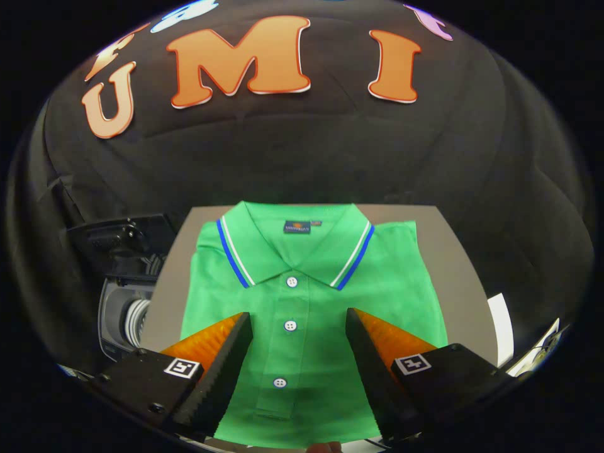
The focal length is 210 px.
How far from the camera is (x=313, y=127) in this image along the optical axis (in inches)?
20.47

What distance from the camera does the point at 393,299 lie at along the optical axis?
6.62 inches

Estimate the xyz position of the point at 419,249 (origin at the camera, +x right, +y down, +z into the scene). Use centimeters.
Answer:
(14.2, 3.0, 22.0)

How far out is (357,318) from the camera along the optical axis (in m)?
0.133

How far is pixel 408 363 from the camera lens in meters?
0.062

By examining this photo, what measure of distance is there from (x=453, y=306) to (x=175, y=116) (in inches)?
29.45

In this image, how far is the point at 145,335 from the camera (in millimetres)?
135

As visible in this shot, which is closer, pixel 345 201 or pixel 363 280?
pixel 363 280

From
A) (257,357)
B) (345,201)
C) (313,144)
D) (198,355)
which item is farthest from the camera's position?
(345,201)

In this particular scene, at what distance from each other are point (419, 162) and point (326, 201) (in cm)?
38.6

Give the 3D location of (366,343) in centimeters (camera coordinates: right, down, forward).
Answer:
(3.8, 7.7, 9.6)

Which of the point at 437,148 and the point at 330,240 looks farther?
the point at 437,148

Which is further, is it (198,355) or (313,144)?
(313,144)

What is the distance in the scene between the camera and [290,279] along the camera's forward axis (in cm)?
18.7

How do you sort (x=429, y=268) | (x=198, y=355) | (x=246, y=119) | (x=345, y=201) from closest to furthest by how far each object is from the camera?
(x=198, y=355) → (x=429, y=268) → (x=246, y=119) → (x=345, y=201)

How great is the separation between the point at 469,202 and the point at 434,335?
0.956 m

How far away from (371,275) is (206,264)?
173 millimetres

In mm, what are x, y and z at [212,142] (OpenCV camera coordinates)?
(-261, -286, 519)

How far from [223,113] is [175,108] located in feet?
0.508

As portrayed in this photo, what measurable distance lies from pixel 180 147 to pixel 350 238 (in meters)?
0.595

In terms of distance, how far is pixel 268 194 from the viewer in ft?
2.264

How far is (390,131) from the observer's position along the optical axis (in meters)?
0.530

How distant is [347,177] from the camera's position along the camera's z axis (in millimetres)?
660
